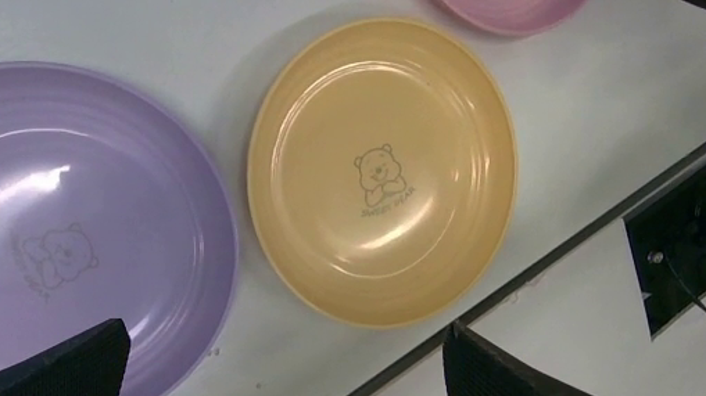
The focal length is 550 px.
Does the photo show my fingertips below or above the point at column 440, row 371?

above

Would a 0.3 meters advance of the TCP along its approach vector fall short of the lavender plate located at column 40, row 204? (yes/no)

no

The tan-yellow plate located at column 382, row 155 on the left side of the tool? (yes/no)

no

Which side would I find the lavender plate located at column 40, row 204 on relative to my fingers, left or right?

left

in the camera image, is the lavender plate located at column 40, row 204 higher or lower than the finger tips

higher

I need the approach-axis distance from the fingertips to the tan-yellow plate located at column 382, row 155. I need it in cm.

21.3 centimeters

